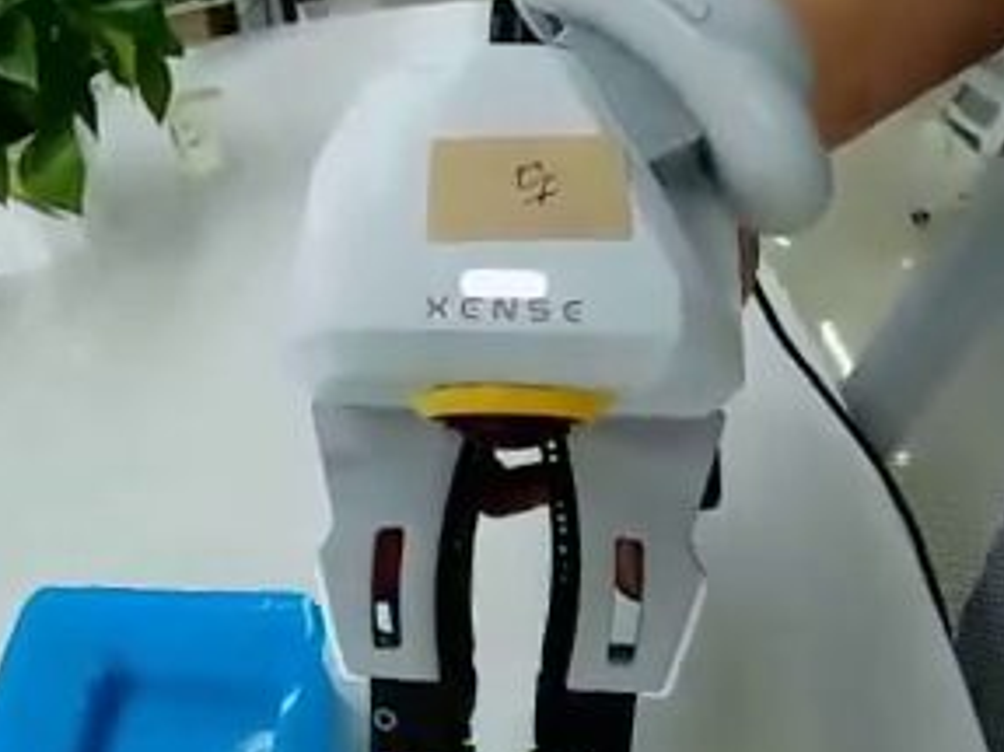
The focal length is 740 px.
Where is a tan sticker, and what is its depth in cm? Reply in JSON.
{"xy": [495, 183], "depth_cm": 9.1}
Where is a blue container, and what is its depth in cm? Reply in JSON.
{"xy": [127, 690], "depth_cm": 26.0}
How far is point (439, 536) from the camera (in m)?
0.158
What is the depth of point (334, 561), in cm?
15.9
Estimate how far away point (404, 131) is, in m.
0.094
